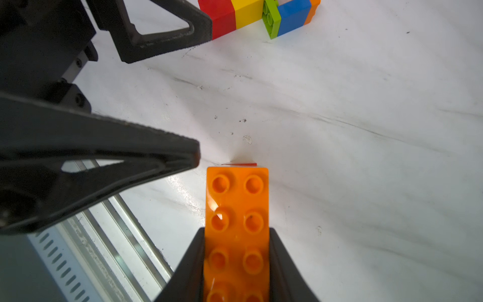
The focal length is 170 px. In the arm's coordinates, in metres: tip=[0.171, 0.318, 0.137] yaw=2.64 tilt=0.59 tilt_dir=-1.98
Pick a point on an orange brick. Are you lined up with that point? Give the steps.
Orange brick: pixel (236, 199)
Going straight down, the gripper lands at: (237, 241)
Offset right in the image ≈ 0.000 m
Offset up in the image ≈ 0.024 m
Image right, in the arm's axes = (cos(yaw), sin(yaw)) = (cos(2.64), sin(2.64)) = (-0.877, 0.481)
Image up, in the arm's axes = (-sin(yaw), cos(yaw)) = (-0.481, -0.877)
Move = offset right × image right + offset up × image up = 0.000 × (-0.877, 0.481) + 0.024 × (-0.481, -0.877) = (-0.012, -0.021) m
Goal = tip + move = (0.171, 0.318) + (-0.012, -0.021) = (0.159, 0.297) m
Length of the move = √((-0.012)² + (-0.021)²) = 0.024 m
Lined up (within 0.02 m)? 0.024 ≥ 0.02, so no
